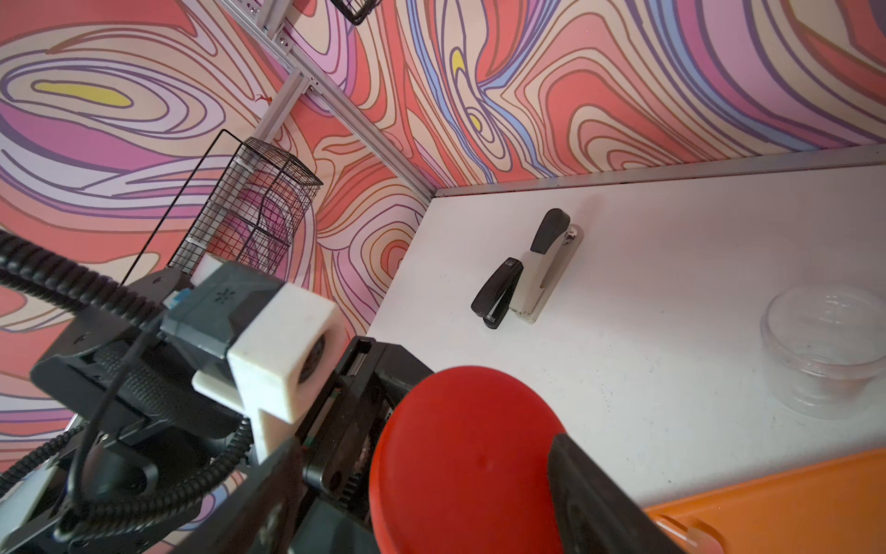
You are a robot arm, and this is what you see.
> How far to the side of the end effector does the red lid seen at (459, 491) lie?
Roughly 0.8cm right for the red lid.
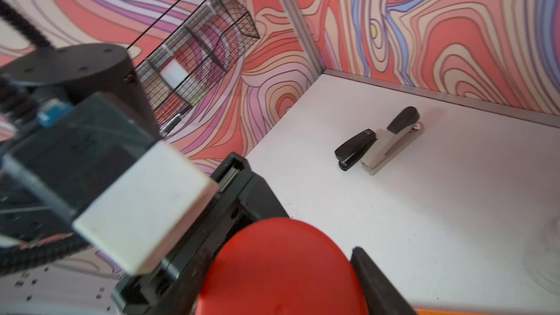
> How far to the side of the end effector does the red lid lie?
Roughly 0.2cm left for the red lid.
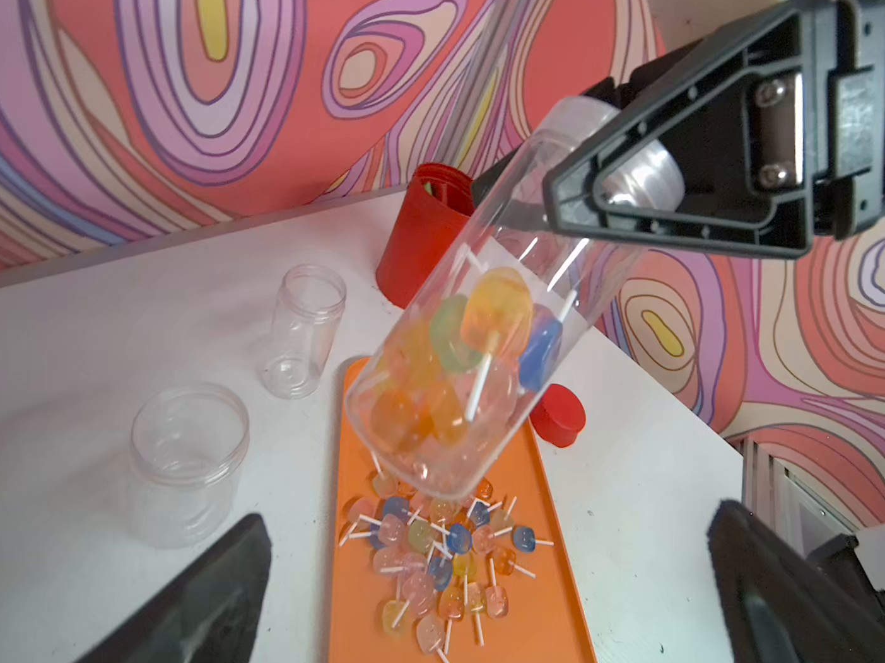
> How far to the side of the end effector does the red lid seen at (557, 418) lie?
Roughly 10.1cm right for the red lid seen at (557, 418).
